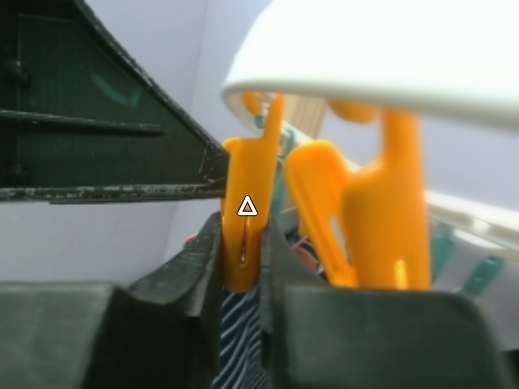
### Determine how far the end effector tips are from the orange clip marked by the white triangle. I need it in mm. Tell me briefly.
35 mm from the fingertips.

